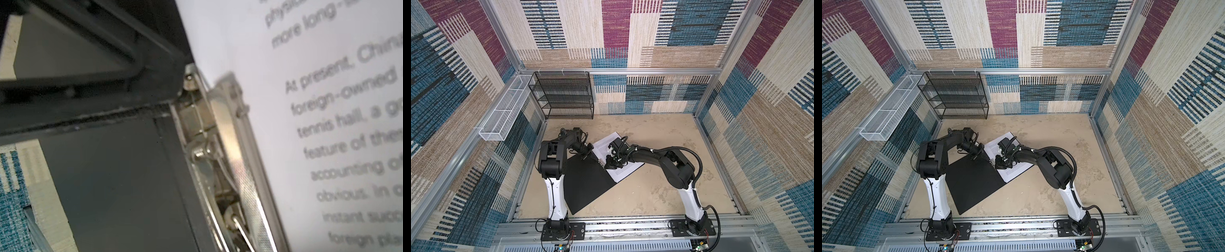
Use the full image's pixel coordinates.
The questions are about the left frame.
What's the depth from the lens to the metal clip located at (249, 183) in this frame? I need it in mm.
87 mm, roughly.
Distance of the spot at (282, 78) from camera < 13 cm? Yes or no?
yes
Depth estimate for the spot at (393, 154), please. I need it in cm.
The spot at (393, 154) sits about 5.2 cm away.
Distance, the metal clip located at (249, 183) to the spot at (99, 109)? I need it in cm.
5.1 cm or so.
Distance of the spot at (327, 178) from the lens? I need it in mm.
Its depth is about 66 mm.
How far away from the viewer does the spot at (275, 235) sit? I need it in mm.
It's about 84 mm away.
